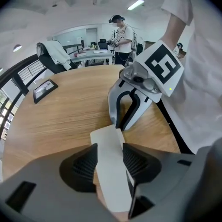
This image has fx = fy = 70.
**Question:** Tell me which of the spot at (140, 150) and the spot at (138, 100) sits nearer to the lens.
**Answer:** spot at (140, 150)

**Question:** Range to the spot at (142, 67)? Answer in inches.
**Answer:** 3.6

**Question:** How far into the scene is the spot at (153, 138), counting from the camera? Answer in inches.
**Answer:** 6.5

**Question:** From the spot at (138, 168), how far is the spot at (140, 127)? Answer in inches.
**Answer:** 5.4

